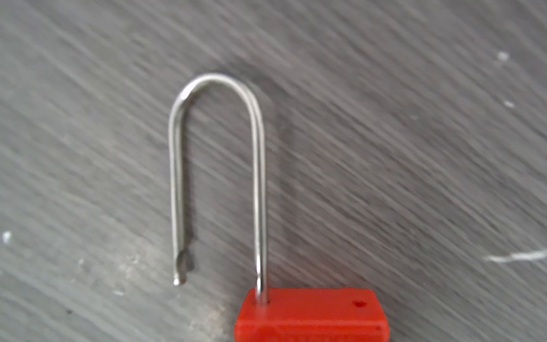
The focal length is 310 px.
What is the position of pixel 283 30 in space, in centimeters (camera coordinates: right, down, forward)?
(0.4, -3.7, 8.9)

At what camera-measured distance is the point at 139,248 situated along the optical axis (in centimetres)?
9.8

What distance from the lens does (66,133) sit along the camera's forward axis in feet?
0.321

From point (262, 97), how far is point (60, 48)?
5.8cm

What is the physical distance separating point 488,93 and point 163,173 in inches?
3.86

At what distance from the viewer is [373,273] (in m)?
0.091

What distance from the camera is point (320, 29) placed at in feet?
0.288

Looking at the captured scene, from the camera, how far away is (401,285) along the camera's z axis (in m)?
0.091

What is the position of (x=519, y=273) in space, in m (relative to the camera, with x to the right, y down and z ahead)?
(0.078, 0.030, 0.086)

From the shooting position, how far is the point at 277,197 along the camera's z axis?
93 millimetres

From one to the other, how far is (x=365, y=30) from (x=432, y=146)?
0.037 metres

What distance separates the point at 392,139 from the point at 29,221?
0.368ft

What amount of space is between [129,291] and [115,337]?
0.016 metres

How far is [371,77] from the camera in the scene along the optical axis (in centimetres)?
8.7

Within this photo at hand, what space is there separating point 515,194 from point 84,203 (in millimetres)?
131

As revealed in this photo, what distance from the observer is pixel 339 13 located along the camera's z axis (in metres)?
0.087

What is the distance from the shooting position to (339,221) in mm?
91

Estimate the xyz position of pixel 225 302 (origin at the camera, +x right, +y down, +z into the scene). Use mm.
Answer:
(-15, 39, 97)
